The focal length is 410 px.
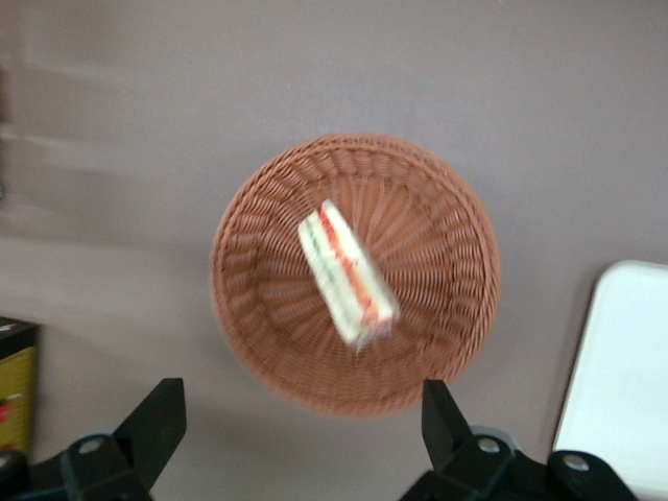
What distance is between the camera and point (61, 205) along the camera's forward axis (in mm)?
472

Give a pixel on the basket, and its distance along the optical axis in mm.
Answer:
[262,314], 464 mm

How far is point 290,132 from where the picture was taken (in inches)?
17.57

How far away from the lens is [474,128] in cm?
43.6

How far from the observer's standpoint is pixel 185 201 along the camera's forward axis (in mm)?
464

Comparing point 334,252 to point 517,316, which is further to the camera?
point 517,316

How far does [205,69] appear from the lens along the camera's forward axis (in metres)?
0.441

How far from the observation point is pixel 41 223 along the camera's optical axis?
477 millimetres

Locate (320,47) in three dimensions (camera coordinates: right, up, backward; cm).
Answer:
(-1.7, 22.3, -43.2)

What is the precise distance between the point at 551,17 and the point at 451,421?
1.514ft

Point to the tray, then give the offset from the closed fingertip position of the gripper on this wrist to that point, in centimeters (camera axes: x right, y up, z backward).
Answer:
(626, 377), offset (34.7, -8.8, -30.1)

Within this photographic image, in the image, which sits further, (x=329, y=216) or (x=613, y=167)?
(x=613, y=167)

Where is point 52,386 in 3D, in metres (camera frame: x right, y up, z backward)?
(-0.358, -0.165, -0.507)

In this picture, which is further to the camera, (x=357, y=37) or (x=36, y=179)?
(x=36, y=179)

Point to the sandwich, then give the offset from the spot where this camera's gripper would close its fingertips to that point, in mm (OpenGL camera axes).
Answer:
(347, 273), offset (21, 36, -203)

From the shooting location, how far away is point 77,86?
451mm

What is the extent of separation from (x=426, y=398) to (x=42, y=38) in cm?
55.2

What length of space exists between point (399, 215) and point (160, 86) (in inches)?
11.84

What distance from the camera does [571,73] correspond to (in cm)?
42.3

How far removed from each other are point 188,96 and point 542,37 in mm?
383
